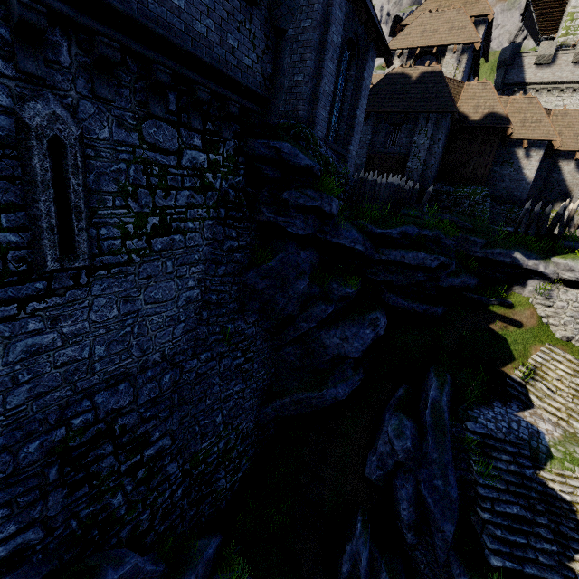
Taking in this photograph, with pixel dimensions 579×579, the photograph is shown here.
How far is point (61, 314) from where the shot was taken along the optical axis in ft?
18.1

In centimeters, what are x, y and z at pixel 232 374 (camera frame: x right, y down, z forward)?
(-201, 301, 1029)

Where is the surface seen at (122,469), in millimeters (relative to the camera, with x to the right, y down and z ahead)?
(-4115, 4427, 7137)

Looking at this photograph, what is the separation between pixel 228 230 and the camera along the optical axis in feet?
27.9

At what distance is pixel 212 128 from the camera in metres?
7.20

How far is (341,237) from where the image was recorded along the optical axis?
11.6 meters

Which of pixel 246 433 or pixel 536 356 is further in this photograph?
pixel 536 356

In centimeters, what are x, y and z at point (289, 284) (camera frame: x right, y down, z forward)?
(-2, -18, 1073)

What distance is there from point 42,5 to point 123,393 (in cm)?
700

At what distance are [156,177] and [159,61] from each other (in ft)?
6.88

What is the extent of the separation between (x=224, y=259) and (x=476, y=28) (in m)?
29.5

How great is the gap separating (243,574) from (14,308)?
9.62 meters

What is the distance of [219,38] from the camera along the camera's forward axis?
621cm

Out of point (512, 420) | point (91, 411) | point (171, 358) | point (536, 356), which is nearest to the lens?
point (91, 411)

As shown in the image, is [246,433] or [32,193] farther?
[246,433]

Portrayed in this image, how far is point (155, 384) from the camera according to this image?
7.57 meters

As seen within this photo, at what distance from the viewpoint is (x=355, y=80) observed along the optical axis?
12484 mm

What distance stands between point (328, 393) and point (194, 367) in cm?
581

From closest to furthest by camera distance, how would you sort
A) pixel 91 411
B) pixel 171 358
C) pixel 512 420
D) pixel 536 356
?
1. pixel 91 411
2. pixel 171 358
3. pixel 512 420
4. pixel 536 356

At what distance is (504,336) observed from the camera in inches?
583

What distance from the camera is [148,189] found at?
626 centimetres

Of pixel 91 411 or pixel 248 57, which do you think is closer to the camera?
pixel 91 411

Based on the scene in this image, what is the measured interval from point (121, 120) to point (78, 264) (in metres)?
2.81
